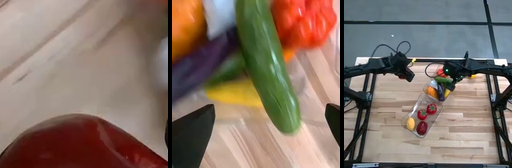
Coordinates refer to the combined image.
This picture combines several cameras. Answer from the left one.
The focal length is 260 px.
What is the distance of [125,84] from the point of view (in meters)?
0.29

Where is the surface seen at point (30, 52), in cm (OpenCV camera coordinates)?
(-6.0, -3.5, 28.1)

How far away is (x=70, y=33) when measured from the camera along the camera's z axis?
0.975 feet

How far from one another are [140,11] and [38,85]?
15.7 cm

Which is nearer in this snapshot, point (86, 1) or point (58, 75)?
point (58, 75)

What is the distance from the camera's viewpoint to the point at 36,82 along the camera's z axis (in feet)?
0.90

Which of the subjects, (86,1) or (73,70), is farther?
(86,1)

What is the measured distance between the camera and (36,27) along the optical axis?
11.41 inches

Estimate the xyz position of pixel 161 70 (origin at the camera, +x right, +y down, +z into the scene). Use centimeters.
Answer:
(7.7, -1.3, 27.1)

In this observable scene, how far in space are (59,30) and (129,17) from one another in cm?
8.9

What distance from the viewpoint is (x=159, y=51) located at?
27.2 cm

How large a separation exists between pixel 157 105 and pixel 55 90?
11.4cm

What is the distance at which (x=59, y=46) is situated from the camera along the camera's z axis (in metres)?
0.29

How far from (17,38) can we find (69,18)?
0.07 m

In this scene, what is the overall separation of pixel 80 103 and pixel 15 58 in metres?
0.09

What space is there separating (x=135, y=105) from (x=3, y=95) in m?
0.14

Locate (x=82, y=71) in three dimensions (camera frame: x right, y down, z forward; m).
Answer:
(-0.003, -0.014, 0.288)

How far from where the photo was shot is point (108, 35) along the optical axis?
307 mm

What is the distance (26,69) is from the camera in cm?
27.5

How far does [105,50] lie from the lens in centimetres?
30.1
